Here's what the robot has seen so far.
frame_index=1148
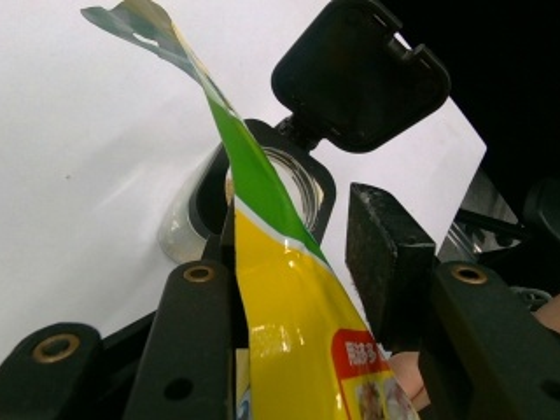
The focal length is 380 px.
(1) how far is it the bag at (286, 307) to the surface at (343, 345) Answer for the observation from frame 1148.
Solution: Approximately 0.5 inches
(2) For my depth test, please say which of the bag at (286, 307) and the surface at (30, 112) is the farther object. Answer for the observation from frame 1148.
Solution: The surface at (30, 112)
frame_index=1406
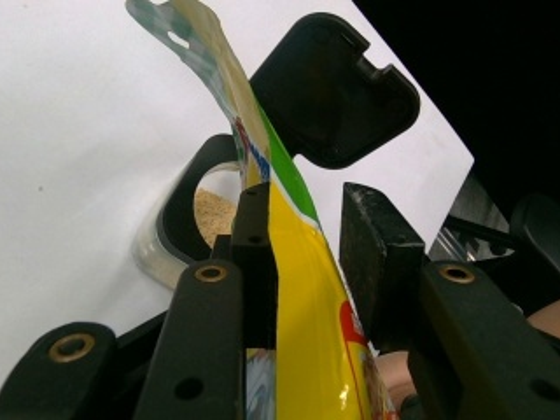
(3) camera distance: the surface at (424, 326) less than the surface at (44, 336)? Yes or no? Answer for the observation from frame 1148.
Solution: No
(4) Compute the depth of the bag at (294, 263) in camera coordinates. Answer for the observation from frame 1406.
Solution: Approximately 3.2 inches
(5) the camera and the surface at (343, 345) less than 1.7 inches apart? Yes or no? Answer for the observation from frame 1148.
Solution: No
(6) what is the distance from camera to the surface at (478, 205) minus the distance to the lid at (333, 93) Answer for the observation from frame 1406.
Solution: Approximately 51.2 inches
